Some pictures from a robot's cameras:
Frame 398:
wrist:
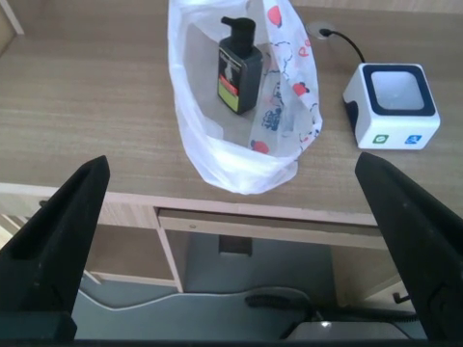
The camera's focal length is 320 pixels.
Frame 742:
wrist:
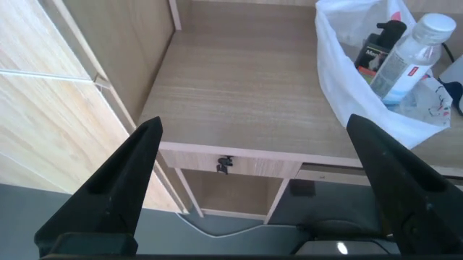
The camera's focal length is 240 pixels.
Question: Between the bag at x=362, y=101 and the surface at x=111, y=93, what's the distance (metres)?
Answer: 0.40 m

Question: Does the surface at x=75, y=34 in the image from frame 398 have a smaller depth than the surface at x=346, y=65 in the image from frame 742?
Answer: no

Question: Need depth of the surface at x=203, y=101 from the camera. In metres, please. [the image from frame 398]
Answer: 0.50 m

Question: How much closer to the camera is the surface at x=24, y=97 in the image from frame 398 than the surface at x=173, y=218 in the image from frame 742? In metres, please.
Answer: 0.55 m

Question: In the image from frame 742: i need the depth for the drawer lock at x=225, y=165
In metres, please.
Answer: 0.47 m

